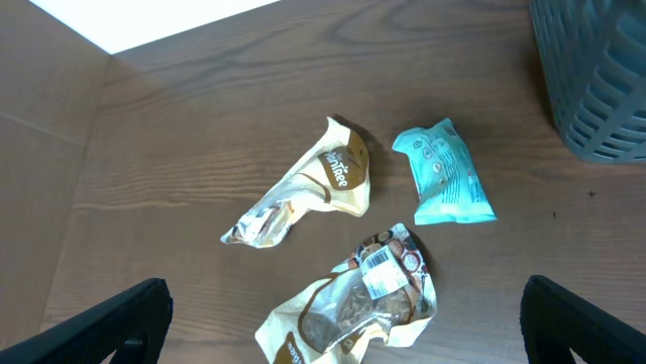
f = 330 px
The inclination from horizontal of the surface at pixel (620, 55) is 83°.
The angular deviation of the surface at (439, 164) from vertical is 55°.
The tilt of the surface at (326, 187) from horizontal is 28°.
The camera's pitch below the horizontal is 62°.
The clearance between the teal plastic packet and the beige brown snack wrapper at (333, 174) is 0.030 m.
